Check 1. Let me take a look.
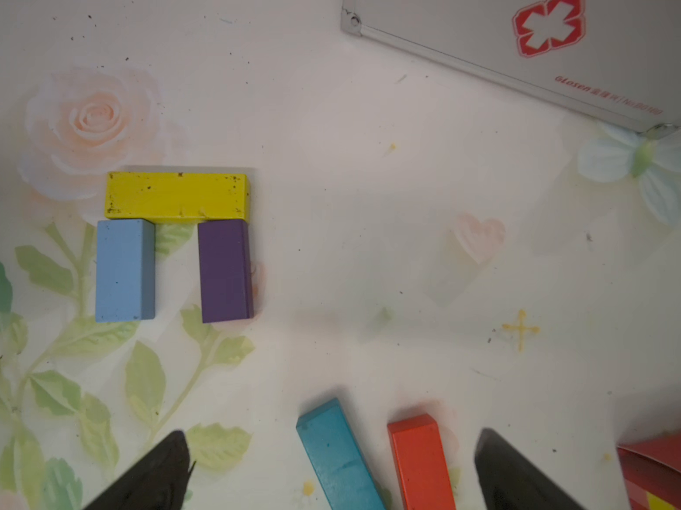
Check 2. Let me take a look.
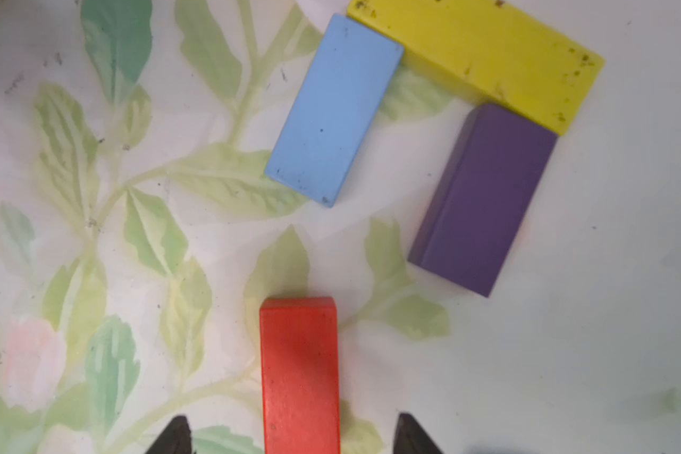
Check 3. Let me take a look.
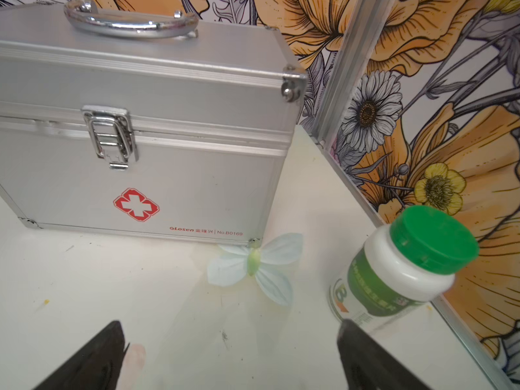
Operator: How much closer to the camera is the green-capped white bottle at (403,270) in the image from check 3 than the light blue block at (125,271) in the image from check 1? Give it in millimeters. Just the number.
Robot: 46
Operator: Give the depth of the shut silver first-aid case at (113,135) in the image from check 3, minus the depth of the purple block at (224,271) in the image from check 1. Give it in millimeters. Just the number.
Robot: -31
